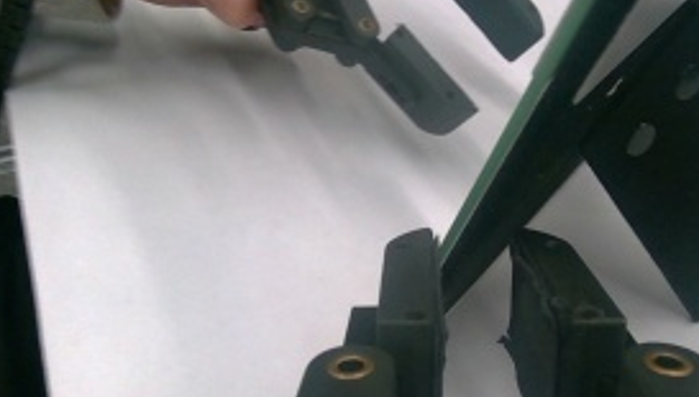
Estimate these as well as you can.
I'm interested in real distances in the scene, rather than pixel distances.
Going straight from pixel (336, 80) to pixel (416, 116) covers 8.0 cm.
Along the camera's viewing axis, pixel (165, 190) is 23.8 cm out.
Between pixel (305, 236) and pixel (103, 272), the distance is 7.2 cm.
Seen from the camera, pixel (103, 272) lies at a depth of 21.0 cm.
